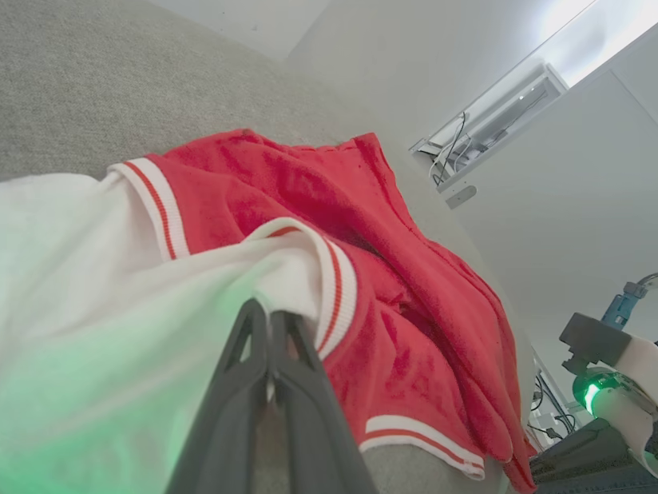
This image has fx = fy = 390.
[request] the depth at point (342, 34)? Use centimeters.
[reply] It's 71 cm away.
[request] Along the camera's optical axis, how much farther is point (161, 229) than point (68, 210)? Use centimeters.
[reply] That's about 2 cm.
[request] Need the farther of point (33, 248) and point (123, 45) from the camera.
[reply] The farther one is point (123, 45).
[request] 40 cm: is point (172, 96) farther than that from the camera? Write 1 for yes and 0 for no.
[reply] 0
[request] depth of point (58, 26)
Use centimeters.
[reply] I'd say 19 cm.
